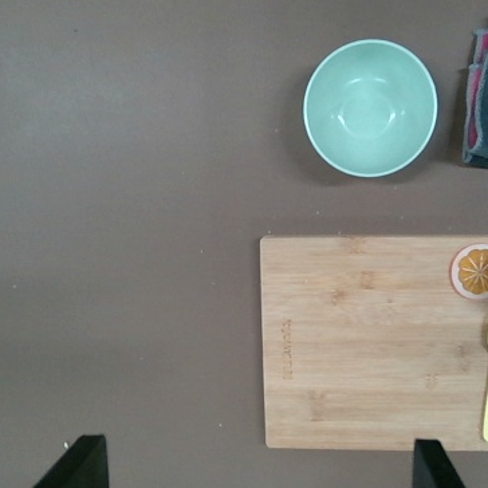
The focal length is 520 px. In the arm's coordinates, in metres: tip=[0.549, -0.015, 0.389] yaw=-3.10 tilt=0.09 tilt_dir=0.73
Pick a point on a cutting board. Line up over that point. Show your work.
Cutting board: pixel (378, 357)
Where the gripper would land: (309, 257)
Offset right in the image ≈ 0.074 m
Offset up in the image ≈ -0.108 m
Image right, in the arm's axes = (cos(yaw), sin(yaw)) = (cos(-3.10), sin(-3.10)) = (-0.999, -0.042)
Image up, in the arm's axes = (-sin(yaw), cos(yaw)) = (0.042, -0.999)
Move = offset right × image right + offset up × image up = 0.074 × (-0.999, -0.042) + (-0.108) × (0.042, -0.999) = (-0.078, 0.105) m
New position = tip + move = (0.549, -0.015) + (-0.078, 0.105) = (0.471, 0.090) m
Distance to move = √((-0.078)² + 0.105²) = 0.131 m
Lined up before the move (within 0.02 m)? 0.131 ≥ 0.02, so no
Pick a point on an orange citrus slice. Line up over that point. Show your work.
Orange citrus slice: pixel (476, 266)
Where the gripper would land: (309, 257)
Offset right in the image ≈ 0.169 m
Offset up in the image ≈ -0.007 m
Image right, in the arm's axes = (cos(yaw), sin(yaw)) = (cos(-3.10), sin(-3.10)) = (-0.999, -0.042)
Image up, in the arm's axes = (-sin(yaw), cos(yaw)) = (0.042, -0.999)
Move = offset right × image right + offset up × image up = 0.169 × (-0.999, -0.042) + (-0.007) × (0.042, -0.999) = (-0.169, 0.000) m
New position = tip + move = (0.549, -0.015) + (-0.169, 0.000) = (0.380, -0.015) m
Distance to move = √((-0.169)² + 0.000²) = 0.169 m
Lined up before the move (within 0.02 m)? 0.169 ≥ 0.02, so no
